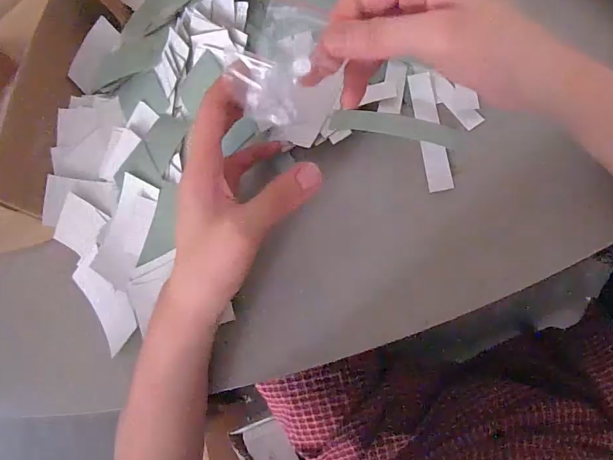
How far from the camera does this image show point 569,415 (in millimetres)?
329

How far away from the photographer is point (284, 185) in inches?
10.10

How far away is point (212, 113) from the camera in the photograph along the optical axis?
0.794 feet

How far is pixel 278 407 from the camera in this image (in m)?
0.461

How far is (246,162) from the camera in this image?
0.321 meters

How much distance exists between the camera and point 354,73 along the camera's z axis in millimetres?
230

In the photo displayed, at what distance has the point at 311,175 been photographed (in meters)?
0.256

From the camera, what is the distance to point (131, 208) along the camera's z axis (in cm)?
36.4
